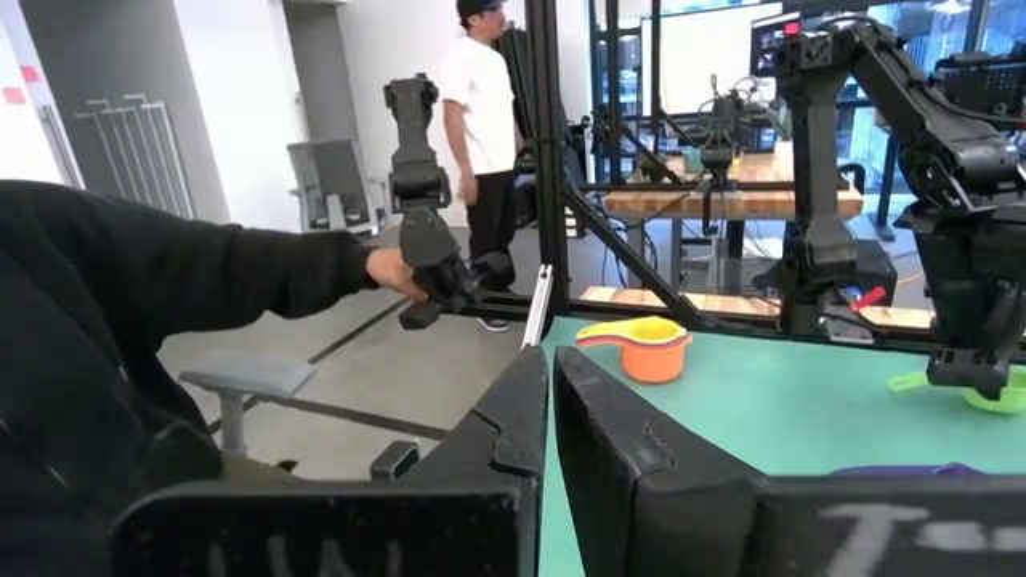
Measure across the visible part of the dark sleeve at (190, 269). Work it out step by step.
Physical size ≈ 12.4 cm
Opposite edges: (180, 332), (198, 221)
Size in the image = √((198 - 180)² + (332 - 221)²) = 112 px
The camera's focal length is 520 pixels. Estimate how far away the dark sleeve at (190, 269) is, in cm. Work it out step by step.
Depth = focal length · physical size / size in the image = 520 · 12.4 / 112 = 57.6 cm
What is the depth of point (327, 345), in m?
2.953
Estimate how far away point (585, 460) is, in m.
0.078
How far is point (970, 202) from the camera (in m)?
0.458
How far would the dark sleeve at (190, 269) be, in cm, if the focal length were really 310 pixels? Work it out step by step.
Depth = focal length · physical size / size in the image = 310 · 12.4 / 112 = 34.3 cm
